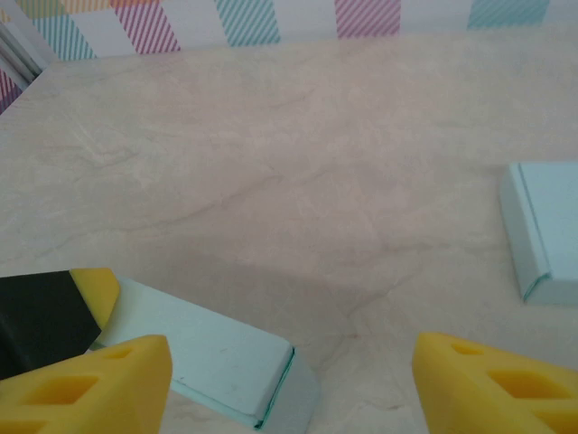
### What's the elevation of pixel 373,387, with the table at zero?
About 0.0 centimetres.

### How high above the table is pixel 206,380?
About 10.6 centimetres.

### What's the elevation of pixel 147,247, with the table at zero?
About 0.0 centimetres.

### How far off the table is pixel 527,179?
About 4.2 centimetres.

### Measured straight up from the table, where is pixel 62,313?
About 14.1 centimetres.

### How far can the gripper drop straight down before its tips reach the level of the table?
About 18.5 centimetres.

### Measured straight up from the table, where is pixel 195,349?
About 10.4 centimetres.

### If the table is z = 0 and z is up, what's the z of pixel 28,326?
About 15.1 centimetres.

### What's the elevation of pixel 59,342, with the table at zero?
About 13.7 centimetres.

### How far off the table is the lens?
About 28.0 centimetres.

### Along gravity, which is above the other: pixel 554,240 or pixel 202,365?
Pixel 202,365.

